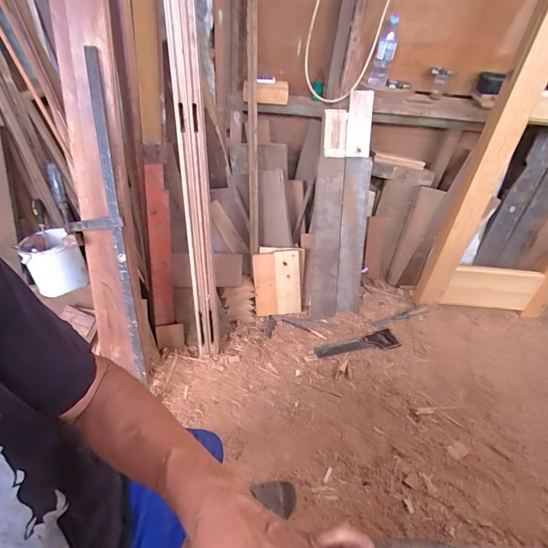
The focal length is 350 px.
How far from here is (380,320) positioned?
1506mm

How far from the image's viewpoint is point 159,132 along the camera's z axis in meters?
1.104

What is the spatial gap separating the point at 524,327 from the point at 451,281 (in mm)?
375

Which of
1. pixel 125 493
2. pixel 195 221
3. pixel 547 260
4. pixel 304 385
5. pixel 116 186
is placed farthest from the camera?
pixel 547 260

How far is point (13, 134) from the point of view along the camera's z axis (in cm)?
115.0

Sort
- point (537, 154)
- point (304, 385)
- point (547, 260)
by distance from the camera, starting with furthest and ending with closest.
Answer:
point (547, 260) → point (537, 154) → point (304, 385)

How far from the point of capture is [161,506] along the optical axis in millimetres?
482

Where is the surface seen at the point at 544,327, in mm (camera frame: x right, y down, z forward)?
(1197, 238, 1534)

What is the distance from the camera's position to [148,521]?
46.6cm

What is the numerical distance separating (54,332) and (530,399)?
1593mm

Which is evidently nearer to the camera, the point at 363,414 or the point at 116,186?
the point at 116,186

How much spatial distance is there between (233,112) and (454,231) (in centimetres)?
104.5

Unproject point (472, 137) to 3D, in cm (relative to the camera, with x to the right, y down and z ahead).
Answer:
(84.2, -58.0, 147.7)

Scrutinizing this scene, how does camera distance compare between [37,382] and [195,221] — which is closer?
[37,382]

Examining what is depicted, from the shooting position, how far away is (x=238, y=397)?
1.258 metres

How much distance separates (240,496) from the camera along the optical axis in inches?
11.33

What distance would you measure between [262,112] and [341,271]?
0.749 metres

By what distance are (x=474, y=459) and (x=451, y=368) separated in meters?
0.327

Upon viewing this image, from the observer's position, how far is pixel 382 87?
53.11 inches

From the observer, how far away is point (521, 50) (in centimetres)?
105.9

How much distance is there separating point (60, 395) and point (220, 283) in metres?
1.143

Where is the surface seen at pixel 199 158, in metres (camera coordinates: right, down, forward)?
(-0.221, -0.345, 1.032)

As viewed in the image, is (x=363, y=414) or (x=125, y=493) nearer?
(x=125, y=493)
